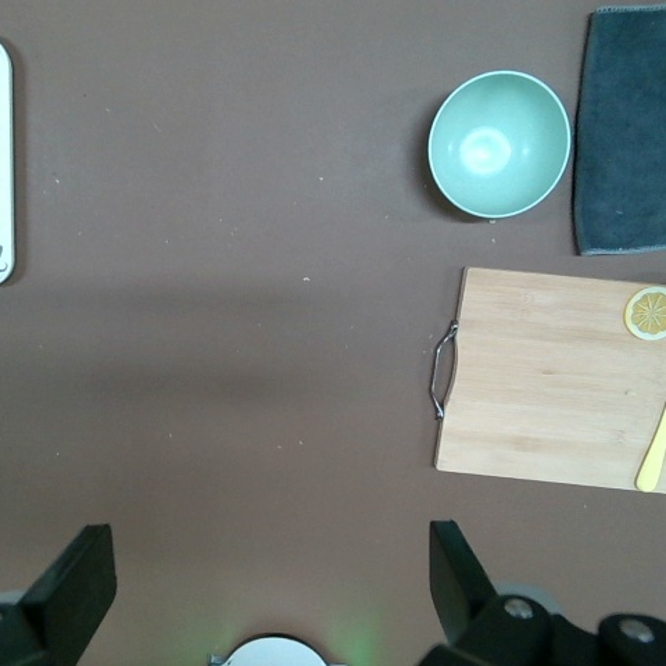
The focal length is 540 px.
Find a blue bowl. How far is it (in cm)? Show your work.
Position in the image: (501, 131)
Opposite edges: (450, 95), (549, 194)
Span in pixels = sqrt((549 - 450)**2 + (194 - 95)**2) = 140 px
Actual span ~ 13.4 cm
Distance from the camera = focal length * actual span / span in pixels = 540 * 13.4 / 140 = 51.7 cm
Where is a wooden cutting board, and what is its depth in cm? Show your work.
Position in the image: (557, 398)
Opposite edges: (586, 485), (607, 281)
Span in pixels = sqrt((607 - 586)**2 + (485 - 281)**2) = 205 px
Actual span ~ 23.8 cm
Distance from the camera = focal length * actual span / span in pixels = 540 * 23.8 / 205 = 62.7 cm
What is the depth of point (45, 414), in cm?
64.8
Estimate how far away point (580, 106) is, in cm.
53.9
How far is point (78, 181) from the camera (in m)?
0.586
